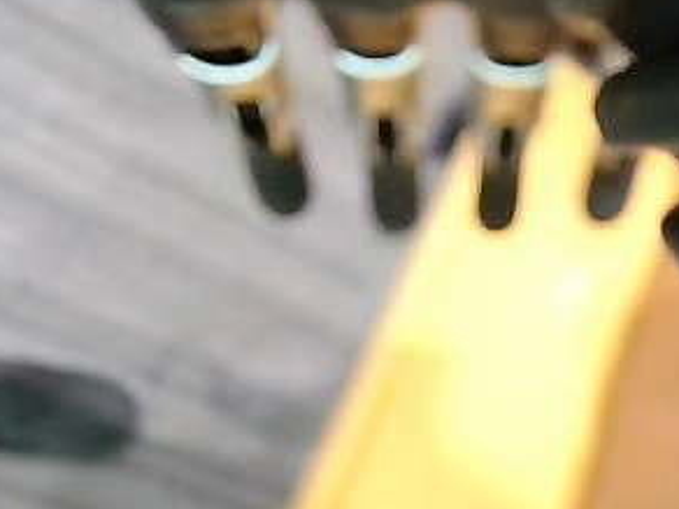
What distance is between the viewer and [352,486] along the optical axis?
0.383 meters

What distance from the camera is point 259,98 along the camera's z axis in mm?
149

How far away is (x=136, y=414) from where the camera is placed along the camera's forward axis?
55.1 centimetres

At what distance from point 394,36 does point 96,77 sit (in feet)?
1.747

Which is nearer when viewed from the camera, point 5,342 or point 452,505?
point 452,505

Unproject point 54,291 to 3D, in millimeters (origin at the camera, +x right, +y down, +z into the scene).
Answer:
(-213, 31, 559)

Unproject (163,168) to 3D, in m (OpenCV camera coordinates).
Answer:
(-0.140, -0.067, 0.608)

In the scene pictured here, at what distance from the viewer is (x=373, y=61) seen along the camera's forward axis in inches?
5.53

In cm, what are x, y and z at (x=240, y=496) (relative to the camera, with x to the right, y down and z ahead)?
(-7.9, 19.5, 55.4)

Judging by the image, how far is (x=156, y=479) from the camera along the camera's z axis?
1.778ft

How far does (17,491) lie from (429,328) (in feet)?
1.067

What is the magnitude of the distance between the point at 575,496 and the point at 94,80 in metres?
0.483

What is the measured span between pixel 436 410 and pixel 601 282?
15.2 centimetres

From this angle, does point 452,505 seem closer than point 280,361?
Yes

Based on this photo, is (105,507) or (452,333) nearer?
(452,333)

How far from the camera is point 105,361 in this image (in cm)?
55.5

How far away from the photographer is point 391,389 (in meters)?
0.407

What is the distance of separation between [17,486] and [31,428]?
4.2 centimetres

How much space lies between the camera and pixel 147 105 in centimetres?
61.7

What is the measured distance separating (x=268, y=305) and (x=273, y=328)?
0.020 metres

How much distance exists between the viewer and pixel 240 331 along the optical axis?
59.1 cm
